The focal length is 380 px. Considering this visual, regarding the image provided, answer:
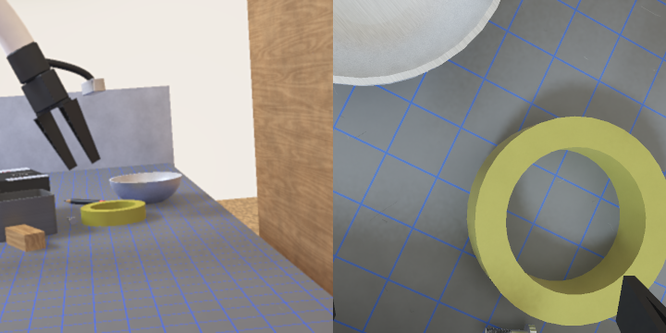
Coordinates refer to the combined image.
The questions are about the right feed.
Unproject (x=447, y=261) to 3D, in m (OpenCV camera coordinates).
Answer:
(-0.029, 0.053, 0.206)

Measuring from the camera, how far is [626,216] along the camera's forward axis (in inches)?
8.91

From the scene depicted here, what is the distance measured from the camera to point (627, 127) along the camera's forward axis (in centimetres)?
23.4

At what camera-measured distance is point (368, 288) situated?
195 mm

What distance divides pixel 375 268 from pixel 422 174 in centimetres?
5.7

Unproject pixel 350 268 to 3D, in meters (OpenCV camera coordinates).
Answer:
(-0.080, 0.054, 0.193)

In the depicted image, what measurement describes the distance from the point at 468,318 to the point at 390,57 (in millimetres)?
148

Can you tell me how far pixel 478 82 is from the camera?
0.211m

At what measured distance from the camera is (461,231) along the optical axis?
208mm

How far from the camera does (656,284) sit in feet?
0.780

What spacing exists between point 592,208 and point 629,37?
10.4 cm

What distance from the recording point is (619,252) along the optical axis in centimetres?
22.2

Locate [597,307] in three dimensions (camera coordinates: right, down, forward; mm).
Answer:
(50, 73, 202)

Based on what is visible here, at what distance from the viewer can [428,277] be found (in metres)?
0.203

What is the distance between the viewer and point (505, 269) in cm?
19.0
